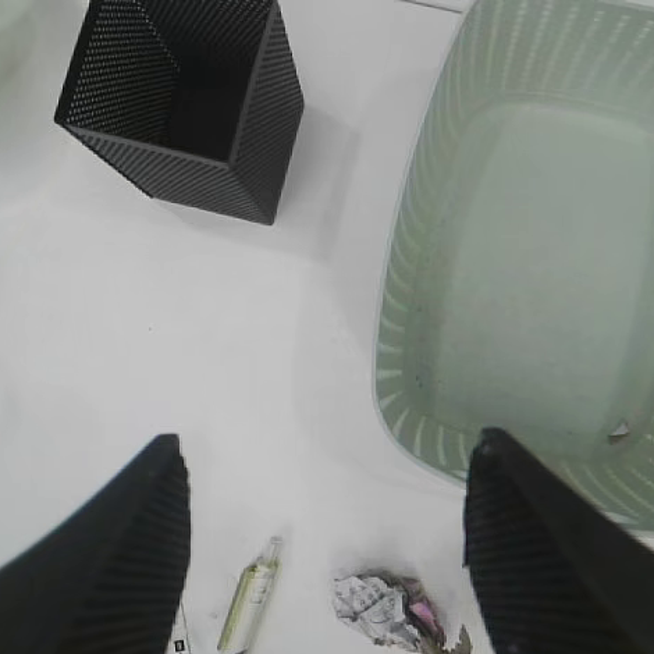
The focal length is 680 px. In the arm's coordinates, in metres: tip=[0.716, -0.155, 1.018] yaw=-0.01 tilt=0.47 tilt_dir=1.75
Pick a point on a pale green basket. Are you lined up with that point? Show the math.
Pale green basket: pixel (579, 291)
Where the gripper would land: (357, 370)
Offset right in the image ≈ 0.112 m
Offset up in the image ≈ 0.039 m
Image right, in the arm's axes = (cos(yaw), sin(yaw)) = (cos(-0.01), sin(-0.01)) = (1.000, -0.010)
Image up, in the arm's axes = (-sin(yaw), cos(yaw)) = (0.010, 1.000)
Move = offset right × image right + offset up × image up = 0.112 × (1.000, -0.010) + 0.039 × (0.010, 1.000) = (0.112, 0.038) m
Goal = tip + move = (0.716, -0.155) + (0.112, 0.038) = (0.828, -0.117) m
Length of the move = √(0.112² + 0.038²) = 0.118 m
Lined up (within 0.02 m)? 0.118 ≥ 0.02, so no
